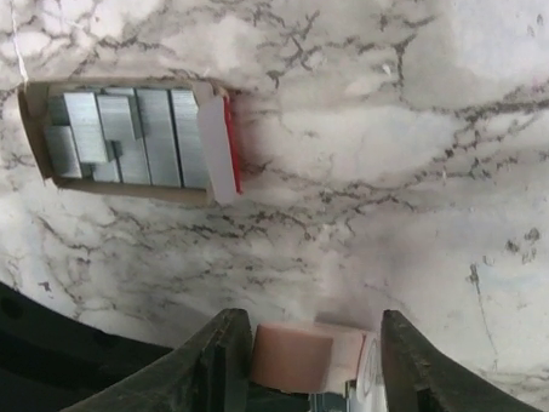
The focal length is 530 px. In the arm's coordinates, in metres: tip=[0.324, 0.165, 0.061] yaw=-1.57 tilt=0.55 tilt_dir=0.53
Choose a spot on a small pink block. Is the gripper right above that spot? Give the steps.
Small pink block: at (295, 358)
Spot straight below the gripper: (357, 256)
Error right in the picture ≈ -0.005 m
Error up in the picture ≈ -0.011 m
Picture right, in the arm's axes = (cos(yaw), sin(yaw)) = (cos(-1.57), sin(-1.57)) = (0.001, -1.000)
Picture up, in the arm's axes = (-sin(yaw), cos(yaw)) = (1.000, 0.001)
Move = error right × picture right + error up × picture up = -0.005 × (0.001, -1.000) + (-0.011) × (1.000, 0.001) = (-0.011, 0.005) m
New position = tip + move = (0.324, 0.165) + (-0.011, 0.005) = (0.313, 0.170) m
Distance to move = √((-0.011)² + 0.005²) = 0.012 m
Lined up (within 0.02 m)? 0.012 < 0.02, so yes
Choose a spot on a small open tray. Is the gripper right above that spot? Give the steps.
Small open tray: at (133, 141)
Spot straight below the gripper: (357, 256)
Error right in the picture ≈ -0.080 m
Error up in the picture ≈ 0.040 m
Picture right, in the arm's axes = (cos(yaw), sin(yaw)) = (cos(-1.57), sin(-1.57)) = (0.001, -1.000)
Picture up, in the arm's axes = (-sin(yaw), cos(yaw)) = (1.000, 0.001)
Move = error right × picture right + error up × picture up = -0.080 × (0.001, -1.000) + 0.040 × (1.000, 0.001) = (0.040, 0.080) m
New position = tip + move = (0.324, 0.165) + (0.040, 0.080) = (0.364, 0.245) m
Distance to move = √(0.040² + 0.080²) = 0.089 m
Lined up (within 0.02 m)? 0.089 ≥ 0.02, so no
